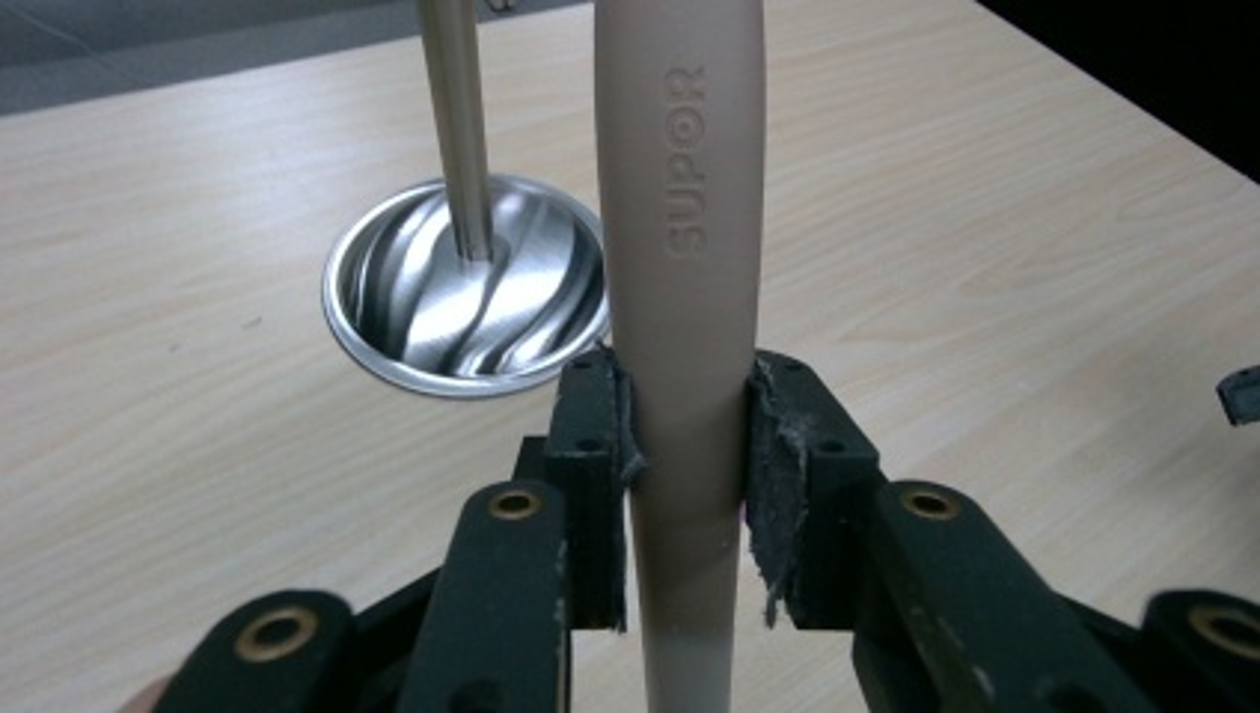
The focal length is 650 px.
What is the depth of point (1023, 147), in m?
0.447
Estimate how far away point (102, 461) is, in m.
0.254
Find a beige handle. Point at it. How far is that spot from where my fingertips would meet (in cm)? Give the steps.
Where the fingertips would meet: at (685, 399), depth ~ 11.4 cm
Beige handle: at (679, 51), depth ~ 7.9 cm
Forward = object depth - fingertip depth = 7.9 - 11.4 = -3.5 cm
Right of the fingertips ~ -0.4 cm
Down from the fingertips ~ -4.5 cm
Distance = sqrt(forward**2 + right**2 + down**2) = sqrt((-3.5)**2 + (-0.4)**2 + (-4.5)**2) = 5.7 cm
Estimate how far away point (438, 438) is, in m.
0.275
